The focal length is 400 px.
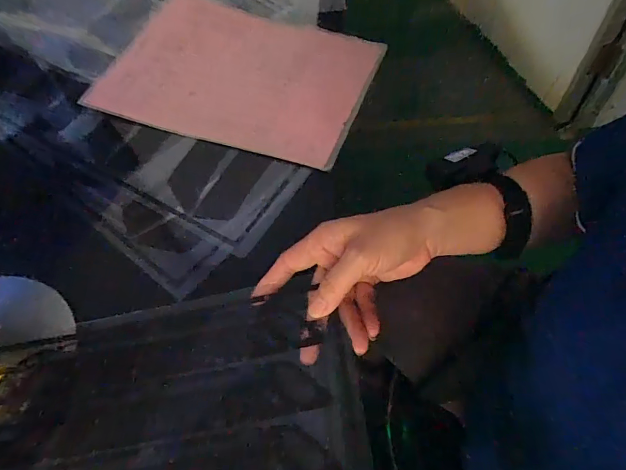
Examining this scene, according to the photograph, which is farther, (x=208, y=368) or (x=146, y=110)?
(x=146, y=110)

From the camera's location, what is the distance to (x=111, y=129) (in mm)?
459

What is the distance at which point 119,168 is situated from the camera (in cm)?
43.0

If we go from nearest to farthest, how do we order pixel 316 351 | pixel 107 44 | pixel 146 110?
pixel 316 351 → pixel 146 110 → pixel 107 44

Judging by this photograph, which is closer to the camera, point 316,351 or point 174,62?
point 316,351

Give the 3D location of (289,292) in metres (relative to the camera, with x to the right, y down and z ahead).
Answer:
(-0.017, 0.044, 0.322)

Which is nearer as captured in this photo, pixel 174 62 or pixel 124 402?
pixel 124 402

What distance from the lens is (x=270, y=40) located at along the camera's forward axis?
493 millimetres

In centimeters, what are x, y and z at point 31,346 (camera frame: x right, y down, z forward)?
(-22.1, 8.7, 34.2)

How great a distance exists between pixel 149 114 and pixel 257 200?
0.18m

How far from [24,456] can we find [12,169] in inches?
11.63

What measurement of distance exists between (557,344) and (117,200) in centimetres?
44.0

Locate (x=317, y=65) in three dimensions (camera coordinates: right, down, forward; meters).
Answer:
(0.006, -0.206, 0.477)

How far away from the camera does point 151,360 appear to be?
0.33 metres

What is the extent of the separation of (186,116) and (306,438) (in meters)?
0.35

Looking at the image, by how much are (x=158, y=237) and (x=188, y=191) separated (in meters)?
0.05

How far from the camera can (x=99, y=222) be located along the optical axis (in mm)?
401

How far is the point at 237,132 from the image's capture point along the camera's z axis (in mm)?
430

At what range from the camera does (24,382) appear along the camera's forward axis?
1.080 feet

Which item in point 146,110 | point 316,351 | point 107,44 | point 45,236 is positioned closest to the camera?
point 316,351

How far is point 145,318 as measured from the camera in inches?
13.31

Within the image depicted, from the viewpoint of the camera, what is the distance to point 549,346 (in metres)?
0.37

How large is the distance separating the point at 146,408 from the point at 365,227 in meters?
0.20
